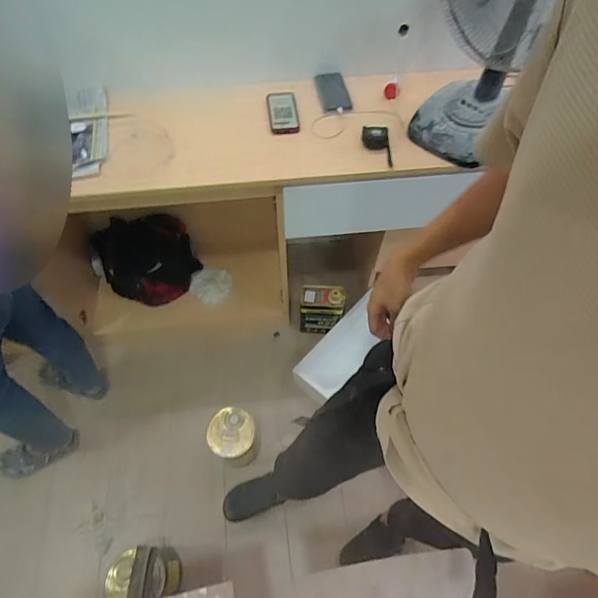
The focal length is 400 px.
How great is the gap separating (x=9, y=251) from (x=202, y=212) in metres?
0.76

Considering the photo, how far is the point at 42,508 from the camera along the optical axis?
140.6cm

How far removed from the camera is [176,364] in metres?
1.68

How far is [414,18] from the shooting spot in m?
1.13

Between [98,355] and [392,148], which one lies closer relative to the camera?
[392,148]

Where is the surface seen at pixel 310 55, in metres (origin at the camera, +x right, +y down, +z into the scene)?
(0.033, -0.720, 1.195)

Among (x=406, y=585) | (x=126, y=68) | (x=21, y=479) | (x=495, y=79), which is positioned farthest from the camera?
(x=21, y=479)

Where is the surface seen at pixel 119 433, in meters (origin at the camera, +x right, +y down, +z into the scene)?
(-0.679, 0.509, 1.525)

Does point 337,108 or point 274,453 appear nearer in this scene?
point 337,108

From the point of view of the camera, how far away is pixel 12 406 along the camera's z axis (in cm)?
114.3

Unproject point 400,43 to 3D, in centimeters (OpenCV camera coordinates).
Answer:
(30.7, -77.1, 121.7)

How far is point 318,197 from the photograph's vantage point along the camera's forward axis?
107.9 centimetres

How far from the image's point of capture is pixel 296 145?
1.05 m

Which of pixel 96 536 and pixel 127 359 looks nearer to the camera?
pixel 96 536

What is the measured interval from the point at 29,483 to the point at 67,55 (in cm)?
140.1

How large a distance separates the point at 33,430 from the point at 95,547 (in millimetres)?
461

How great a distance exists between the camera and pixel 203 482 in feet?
4.95

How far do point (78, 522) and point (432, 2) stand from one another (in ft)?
6.38

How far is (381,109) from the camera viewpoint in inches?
44.82

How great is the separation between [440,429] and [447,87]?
3.632ft

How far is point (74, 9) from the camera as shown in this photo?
0.92m

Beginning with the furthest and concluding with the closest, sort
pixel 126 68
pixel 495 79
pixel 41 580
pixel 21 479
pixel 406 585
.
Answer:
1. pixel 21 479
2. pixel 41 580
3. pixel 126 68
4. pixel 495 79
5. pixel 406 585

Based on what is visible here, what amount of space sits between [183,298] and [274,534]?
0.97m
